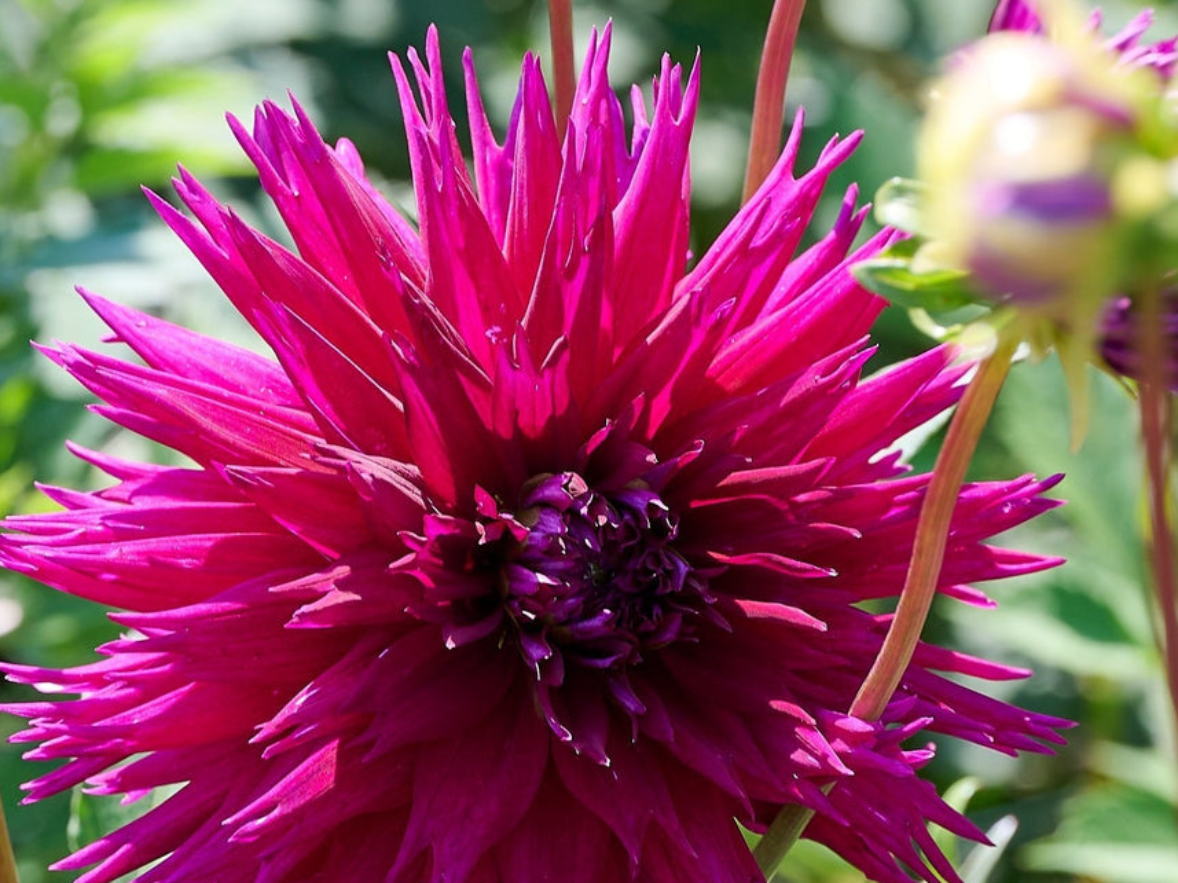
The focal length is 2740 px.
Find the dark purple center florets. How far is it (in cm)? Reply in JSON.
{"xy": [591, 575], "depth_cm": 37.7}
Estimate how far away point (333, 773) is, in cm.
36.5
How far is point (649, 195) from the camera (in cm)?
38.1
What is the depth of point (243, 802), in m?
0.370
